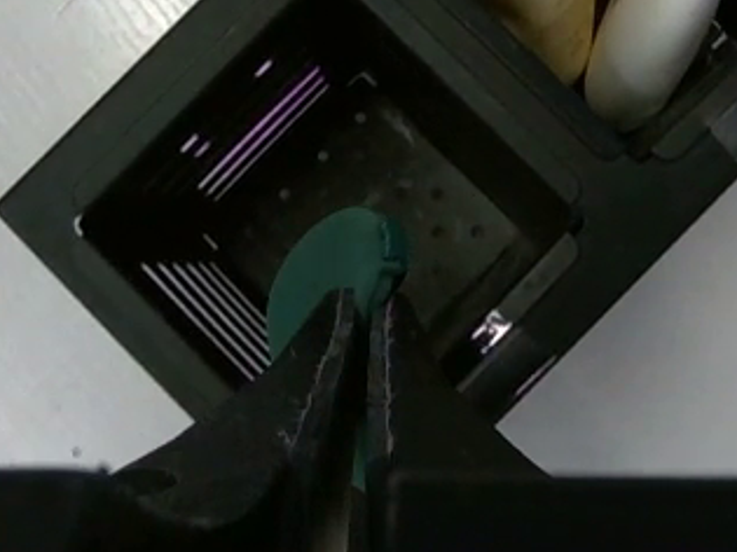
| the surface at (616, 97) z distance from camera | 9.0 in |
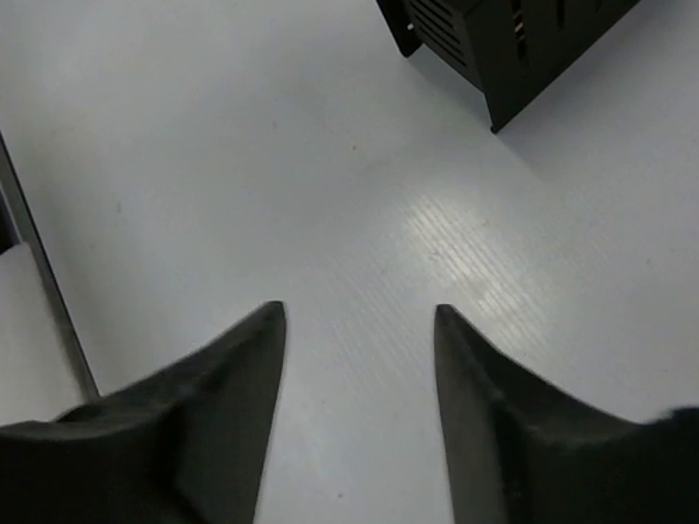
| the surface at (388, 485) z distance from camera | 13.6 in |
